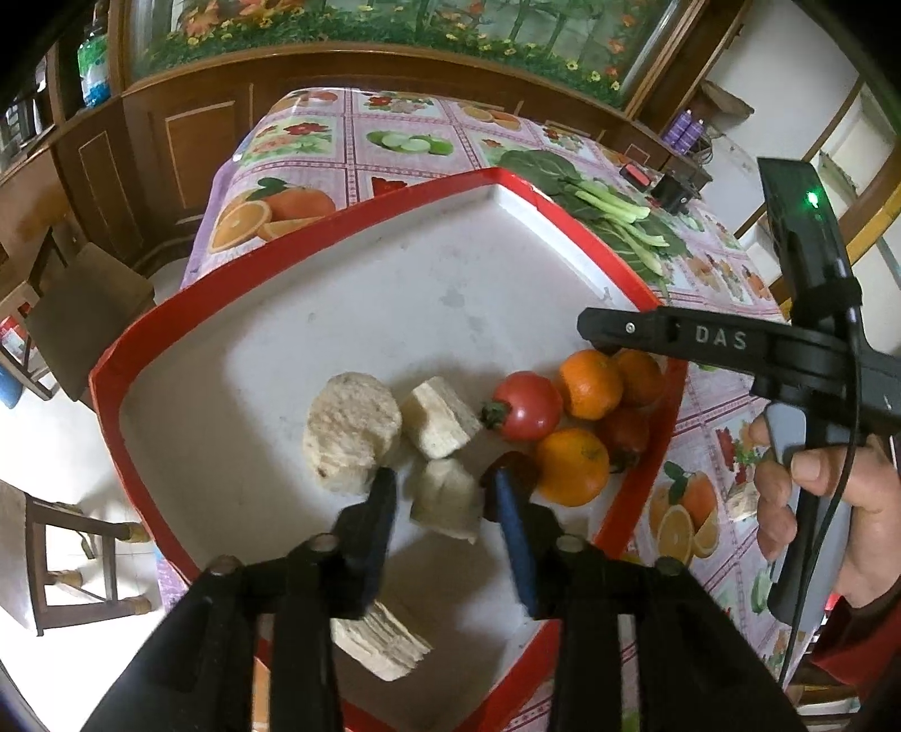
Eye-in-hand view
(1) how far away is the pale chunk at pixel (445, 499) from the camera in this shot
In millimeters, please.
Solution: 109 millimeters.
(2) Tell which is farther away: the tomato at pixel (526, 405) or the red-rimmed white tray at pixel (315, 266).
Solution: The red-rimmed white tray.
(3) How far off is the tomato at pixel (526, 405) from the red-rimmed white tray at pixel (315, 266)? In millimeters, please.
Solution: 124 millimeters.
(4) How much is the width of the tomato at pixel (526, 405)? In millimeters, please.
Solution: 31 millimeters.
